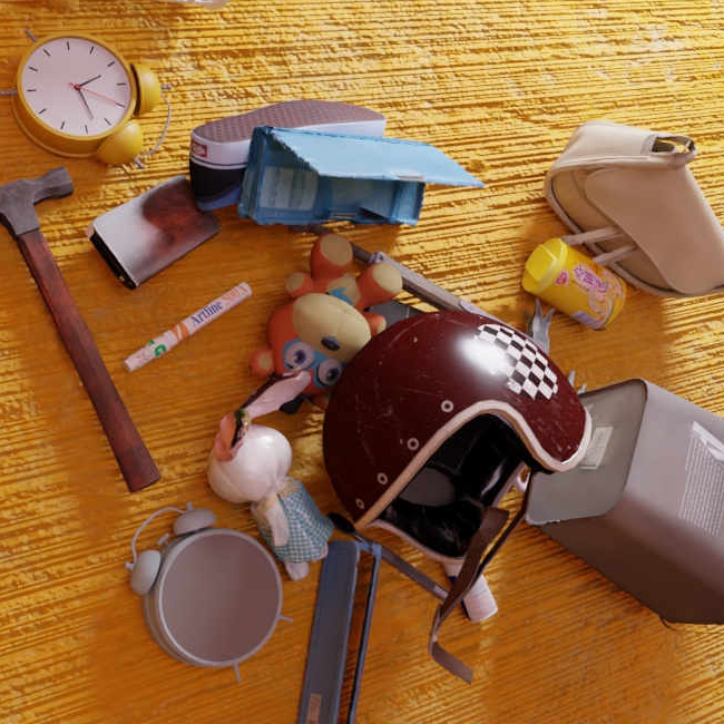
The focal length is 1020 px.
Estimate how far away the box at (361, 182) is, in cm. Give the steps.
Edges: (246, 166), (484, 185)
True size parallel to the image plane ≈ 23.1 cm
Size in the image = sqrt((484 - 246)^2 + (185 - 166)^2) = 239 px
Distance from the camera = focal length * true size / size in the image = 1020 * 23.1 / 239 = 98.6 cm
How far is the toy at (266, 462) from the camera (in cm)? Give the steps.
Edges: (273, 375), (301, 579)
True size parallel to the image plane ≈ 19.1 cm
Size in the image = sqrt((301 - 273)^2 + (579 - 375)^2) = 206 px
Distance from the camera = focal length * true size / size in the image = 1020 * 19.1 / 206 = 94.6 cm
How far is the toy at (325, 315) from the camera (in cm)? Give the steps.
Edges: (374, 259), (308, 399)
True size parallel to the image plane ≈ 15.0 cm
Size in the image = sqrt((374 - 308)^2 + (399 - 259)^2) = 155 px
Distance from the camera = focal length * true size / size in the image = 1020 * 15.0 / 155 = 98.7 cm
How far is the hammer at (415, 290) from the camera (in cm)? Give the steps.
Edges: (294, 228), (549, 332)
True size parallel to the image plane ≈ 28.7 cm
Size in the image = sqrt((549 - 294)^2 + (332 - 228)^2) = 275 px
Distance from the camera = focal length * true size / size in the image = 1020 * 28.7 / 275 = 106.5 cm
